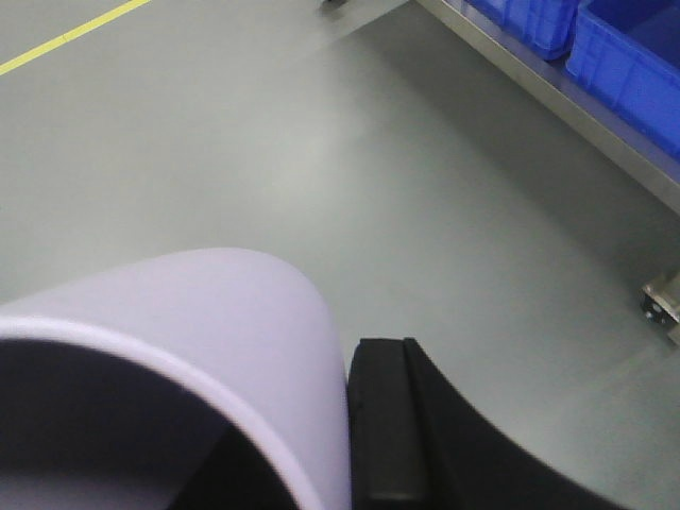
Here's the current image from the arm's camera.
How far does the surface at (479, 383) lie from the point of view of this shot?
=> It's 981 millimetres away.
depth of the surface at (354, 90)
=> Roughly 1657 millimetres.
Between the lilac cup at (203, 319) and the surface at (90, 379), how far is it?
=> Close to 26 millimetres.
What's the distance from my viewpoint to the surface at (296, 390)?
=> Depth: 90 millimetres.
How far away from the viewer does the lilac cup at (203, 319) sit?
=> Maybe 112 millimetres.
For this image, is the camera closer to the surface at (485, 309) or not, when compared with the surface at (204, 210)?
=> yes
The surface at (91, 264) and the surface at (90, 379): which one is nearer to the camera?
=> Looks like the surface at (90, 379).
